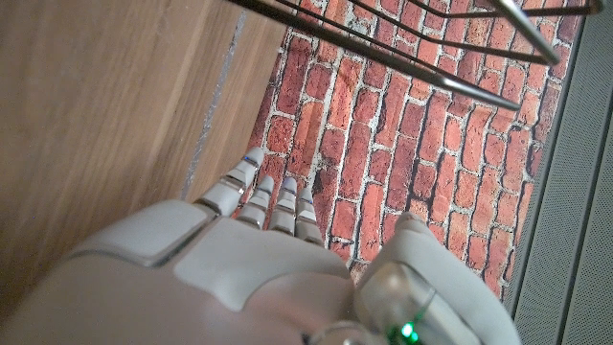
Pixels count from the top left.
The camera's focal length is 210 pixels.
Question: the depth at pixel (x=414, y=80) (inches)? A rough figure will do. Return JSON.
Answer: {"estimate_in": 23}

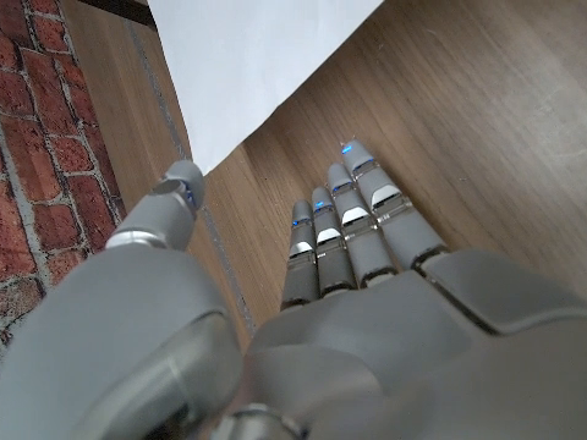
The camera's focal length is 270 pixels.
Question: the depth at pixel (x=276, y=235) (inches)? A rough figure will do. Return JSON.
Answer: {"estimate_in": 12}

